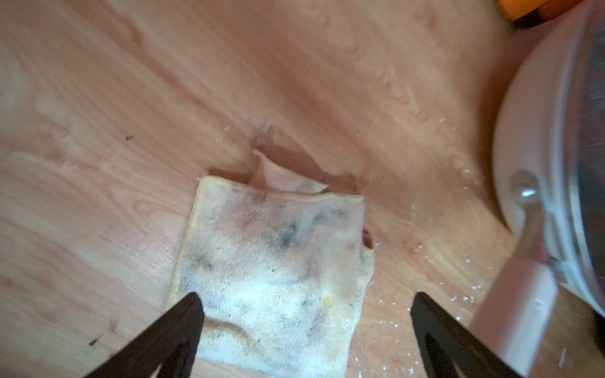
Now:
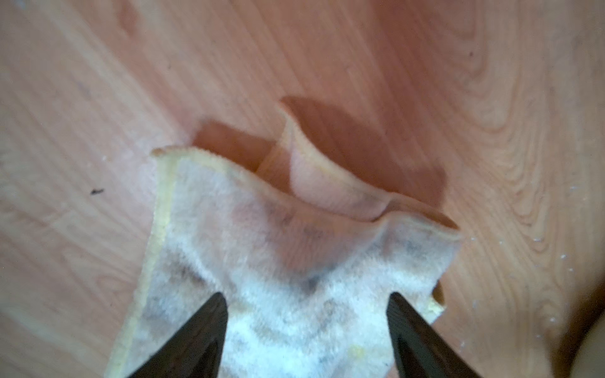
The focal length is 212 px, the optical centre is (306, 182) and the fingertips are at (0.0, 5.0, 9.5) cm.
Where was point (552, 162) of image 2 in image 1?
[396, 61]
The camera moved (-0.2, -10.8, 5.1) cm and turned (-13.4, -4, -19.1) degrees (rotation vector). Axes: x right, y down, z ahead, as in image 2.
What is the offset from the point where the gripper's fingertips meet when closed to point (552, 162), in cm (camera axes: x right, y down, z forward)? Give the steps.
Same point in image 1: (396, 61)
Lens distortion: small, but non-square pixels can throw off triangulation
Estimated depth: about 12.4 cm
Right of the camera = (x - centre x) * depth / focal length = (552 - 306) * 12.4 / 212 = 14.4 cm
Down from the camera = (y - centre y) * depth / focal length = (162 - 182) * 12.4 / 212 = -1.2 cm
Offset = (right, down, depth) - fingertips = (14.4, -1.2, 12.4) - (0.0, 5.0, 9.5) = (14.4, -6.2, 2.9) cm
Between the fingers? no
